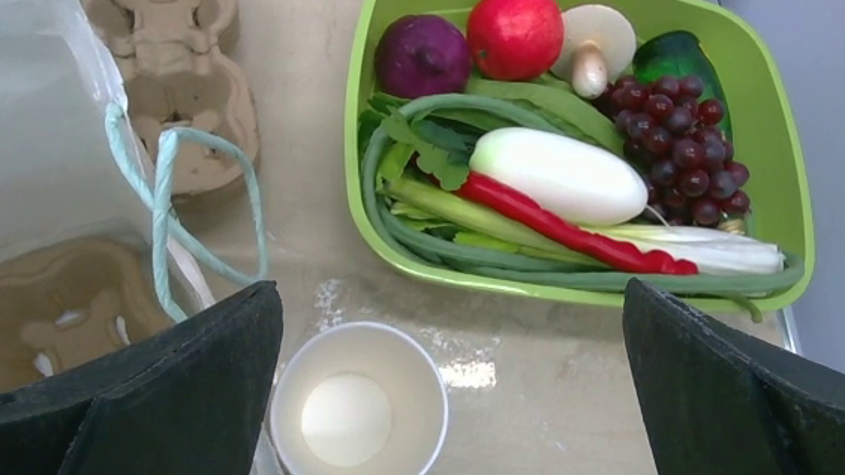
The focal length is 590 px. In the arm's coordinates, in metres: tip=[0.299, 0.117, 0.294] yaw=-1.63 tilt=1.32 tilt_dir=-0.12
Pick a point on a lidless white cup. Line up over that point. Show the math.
Lidless white cup: pixel (358, 414)
Where the gripper would land: (369, 420)
Error right in the image ~ -0.007 m
Error up in the image ~ 0.004 m
Image right, in the arm's axes = (cos(yaw), sin(yaw)) = (cos(-1.63), sin(-1.63)) = (-0.059, -0.998)
Image up, in the arm's axes = (-sin(yaw), cos(yaw)) = (0.998, -0.059)
Move = error right * image right + error up * image up = -0.007 * (-0.059, -0.998) + 0.004 * (0.998, -0.059) = (0.004, 0.007) m
Target = tip + move = (0.299, 0.117) + (0.004, 0.007) = (0.303, 0.124) m
Distance to move = sqrt(0.004**2 + 0.007**2) = 0.008 m
Lined up to begin with (within 0.02 m)? 0.008 < 0.02, so yes
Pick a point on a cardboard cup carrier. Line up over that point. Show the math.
Cardboard cup carrier: pixel (48, 306)
Where the gripper would land: (369, 420)
Error right in the image ~ -0.200 m
Error up in the image ~ 0.056 m
Image right, in the arm's axes = (cos(yaw), sin(yaw)) = (cos(-1.63), sin(-1.63)) = (-0.059, -0.998)
Image up, in the arm's axes = (-sin(yaw), cos(yaw)) = (0.998, -0.059)
Move = error right * image right + error up * image up = -0.200 * (-0.059, -0.998) + 0.056 * (0.998, -0.059) = (0.068, 0.196) m
Target = tip + move = (0.299, 0.117) + (0.068, 0.196) = (0.367, 0.313) m
Distance to move = sqrt(0.068**2 + 0.196**2) = 0.207 m
Lined up to begin with (within 0.02 m)? 0.207 >= 0.02, so no
